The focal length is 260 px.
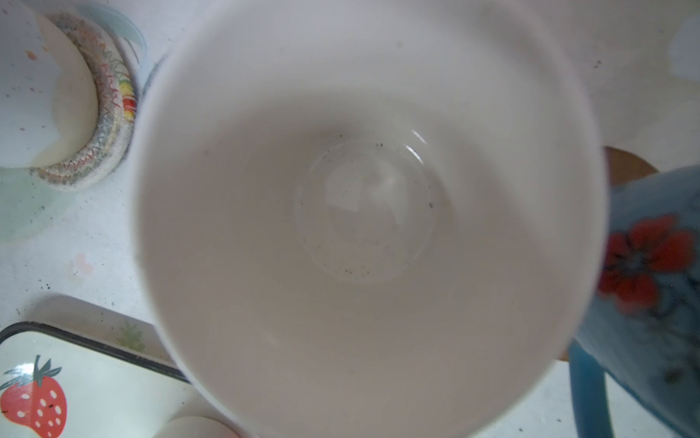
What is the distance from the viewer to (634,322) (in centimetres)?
6.6

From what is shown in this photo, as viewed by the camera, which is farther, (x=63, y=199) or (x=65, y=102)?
(x=63, y=199)

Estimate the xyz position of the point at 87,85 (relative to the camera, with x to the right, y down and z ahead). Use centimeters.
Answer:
(-16.1, -7.6, 16.2)

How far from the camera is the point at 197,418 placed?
0.558 ft

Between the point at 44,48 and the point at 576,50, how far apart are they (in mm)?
283

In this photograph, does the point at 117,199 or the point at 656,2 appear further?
the point at 117,199

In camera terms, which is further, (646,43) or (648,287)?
(646,43)

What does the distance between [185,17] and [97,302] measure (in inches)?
7.69

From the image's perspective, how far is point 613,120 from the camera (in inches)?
5.77

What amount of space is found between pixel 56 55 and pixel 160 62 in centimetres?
4.8

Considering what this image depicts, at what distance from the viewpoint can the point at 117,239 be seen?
18.2 centimetres

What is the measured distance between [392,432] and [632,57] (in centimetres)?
20.7

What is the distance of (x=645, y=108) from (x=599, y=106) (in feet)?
0.073

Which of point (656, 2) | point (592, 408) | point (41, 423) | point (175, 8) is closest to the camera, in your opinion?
point (592, 408)

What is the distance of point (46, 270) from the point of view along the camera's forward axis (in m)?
0.189

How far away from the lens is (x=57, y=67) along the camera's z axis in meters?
0.145

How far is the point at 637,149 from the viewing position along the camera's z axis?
14.6 centimetres

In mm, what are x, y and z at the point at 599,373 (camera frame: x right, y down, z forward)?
(110, 64, 113)

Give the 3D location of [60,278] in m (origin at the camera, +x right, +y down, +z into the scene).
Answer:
(-0.217, 0.041, 0.188)

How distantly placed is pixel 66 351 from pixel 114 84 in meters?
0.184

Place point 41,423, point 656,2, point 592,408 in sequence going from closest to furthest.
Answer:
point 592,408
point 656,2
point 41,423

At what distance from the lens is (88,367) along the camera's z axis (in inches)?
7.27

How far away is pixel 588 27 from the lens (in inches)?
5.77
